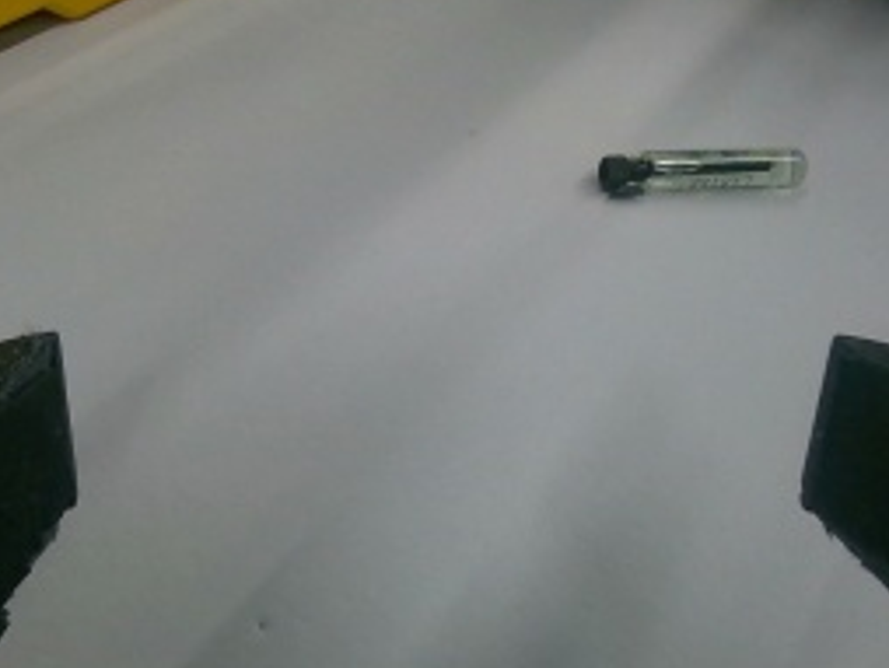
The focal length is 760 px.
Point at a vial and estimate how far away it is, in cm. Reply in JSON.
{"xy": [740, 166], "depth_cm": 18.9}
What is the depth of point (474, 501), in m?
0.143
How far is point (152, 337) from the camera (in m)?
0.161
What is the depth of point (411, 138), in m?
0.204
